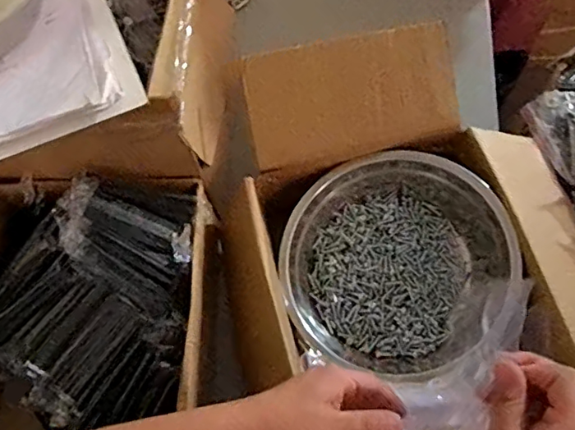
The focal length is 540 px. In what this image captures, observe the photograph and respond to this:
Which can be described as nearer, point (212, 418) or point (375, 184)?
point (212, 418)

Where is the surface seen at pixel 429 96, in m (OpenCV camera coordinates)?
(0.162, -0.136, 0.621)

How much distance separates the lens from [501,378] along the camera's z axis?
1.242ft

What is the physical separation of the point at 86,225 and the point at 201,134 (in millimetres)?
157

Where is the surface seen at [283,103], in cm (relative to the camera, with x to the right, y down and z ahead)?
(-0.4, -12.7, 61.9)

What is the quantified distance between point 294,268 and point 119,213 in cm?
20.8

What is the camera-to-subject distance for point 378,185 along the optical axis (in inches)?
26.91

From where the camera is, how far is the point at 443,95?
619 millimetres

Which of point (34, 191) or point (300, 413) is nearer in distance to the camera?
point (300, 413)

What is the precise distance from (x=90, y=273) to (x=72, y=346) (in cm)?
7.7

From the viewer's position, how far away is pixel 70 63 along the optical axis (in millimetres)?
512

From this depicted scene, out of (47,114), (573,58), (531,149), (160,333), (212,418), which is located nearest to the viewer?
(212,418)

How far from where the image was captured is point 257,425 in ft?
1.335

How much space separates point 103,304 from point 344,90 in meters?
0.355

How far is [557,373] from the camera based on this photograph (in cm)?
36.7

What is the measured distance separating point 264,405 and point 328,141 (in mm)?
330

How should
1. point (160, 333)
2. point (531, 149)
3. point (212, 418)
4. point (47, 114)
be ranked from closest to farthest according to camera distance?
point (212, 418)
point (47, 114)
point (160, 333)
point (531, 149)

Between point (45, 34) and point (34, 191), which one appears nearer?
point (45, 34)

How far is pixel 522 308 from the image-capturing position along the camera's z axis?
54.2 centimetres

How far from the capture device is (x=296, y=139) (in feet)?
2.068

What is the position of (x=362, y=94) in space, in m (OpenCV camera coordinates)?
(0.086, -0.138, 0.623)

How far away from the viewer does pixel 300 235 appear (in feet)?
2.096

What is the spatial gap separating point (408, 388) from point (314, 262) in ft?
0.599
